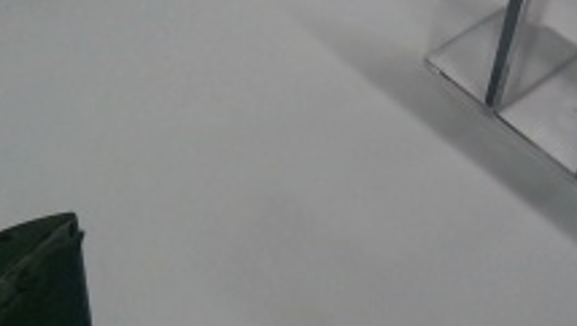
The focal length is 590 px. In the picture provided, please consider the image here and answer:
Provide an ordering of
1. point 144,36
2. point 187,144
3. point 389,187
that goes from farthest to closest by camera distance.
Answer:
point 144,36, point 187,144, point 389,187

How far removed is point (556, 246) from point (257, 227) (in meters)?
0.11

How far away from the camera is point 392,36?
0.27 metres

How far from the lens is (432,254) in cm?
20.2

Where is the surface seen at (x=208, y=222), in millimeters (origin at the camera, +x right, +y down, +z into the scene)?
(-29, 22, 218)

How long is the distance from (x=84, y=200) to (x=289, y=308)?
0.09 metres

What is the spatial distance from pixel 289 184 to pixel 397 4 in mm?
114

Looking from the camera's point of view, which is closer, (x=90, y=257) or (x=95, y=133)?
(x=90, y=257)

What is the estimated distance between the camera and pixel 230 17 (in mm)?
286

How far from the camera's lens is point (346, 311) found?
7.58 inches

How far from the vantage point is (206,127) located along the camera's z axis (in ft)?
0.81

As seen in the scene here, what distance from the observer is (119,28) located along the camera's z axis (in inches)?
11.32

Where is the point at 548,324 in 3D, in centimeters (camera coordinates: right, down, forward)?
(8.5, 5.3, 18.4)

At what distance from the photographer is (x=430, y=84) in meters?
0.25

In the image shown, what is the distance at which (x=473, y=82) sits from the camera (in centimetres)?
23.8

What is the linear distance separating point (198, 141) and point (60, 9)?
11.5 centimetres

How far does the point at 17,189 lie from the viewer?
0.23 metres

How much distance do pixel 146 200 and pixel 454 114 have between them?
12.7cm

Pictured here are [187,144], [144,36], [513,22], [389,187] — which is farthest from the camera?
[144,36]

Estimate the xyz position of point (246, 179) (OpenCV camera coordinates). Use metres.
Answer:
(-0.016, 0.007, 0.228)

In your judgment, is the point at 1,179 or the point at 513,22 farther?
the point at 1,179

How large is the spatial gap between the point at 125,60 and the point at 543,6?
178 millimetres
